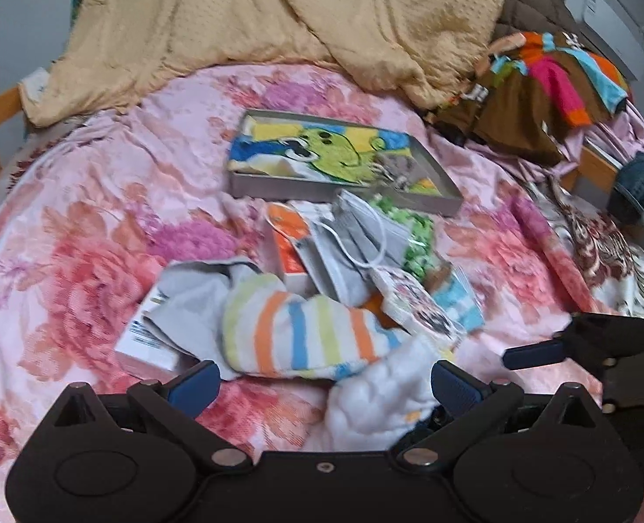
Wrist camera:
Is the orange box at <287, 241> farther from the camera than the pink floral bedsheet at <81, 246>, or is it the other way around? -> The orange box
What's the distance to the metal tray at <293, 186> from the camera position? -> 42.0 centimeters
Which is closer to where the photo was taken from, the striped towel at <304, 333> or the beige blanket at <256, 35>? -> The striped towel
